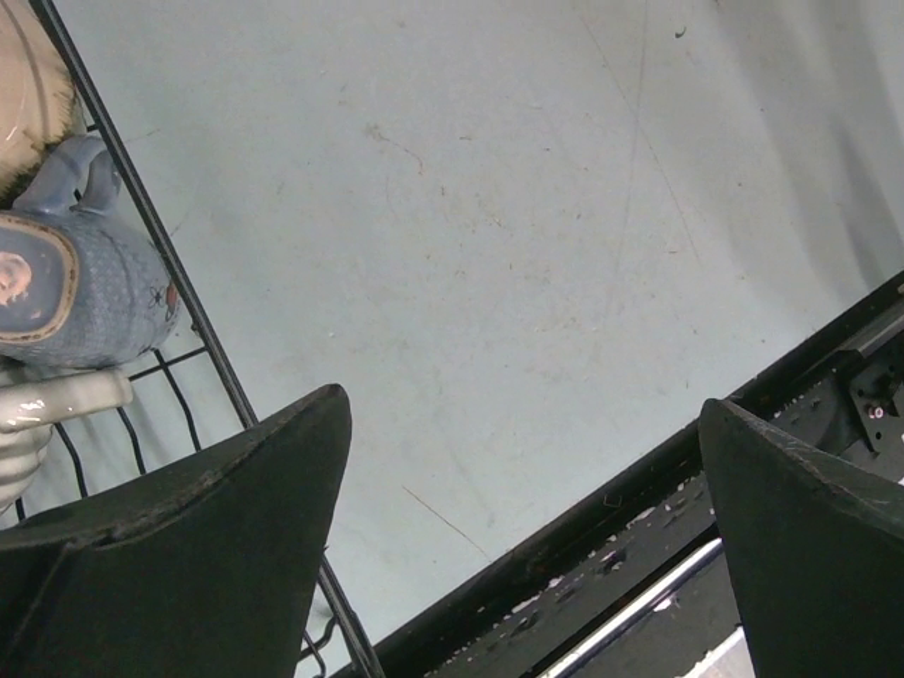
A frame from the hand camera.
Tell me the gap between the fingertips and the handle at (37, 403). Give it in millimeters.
Approximately 204 mm.

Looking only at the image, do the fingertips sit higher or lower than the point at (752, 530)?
Higher.

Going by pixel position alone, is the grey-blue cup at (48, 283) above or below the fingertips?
Above.

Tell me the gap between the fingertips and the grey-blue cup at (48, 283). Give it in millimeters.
Approximately 178 mm.

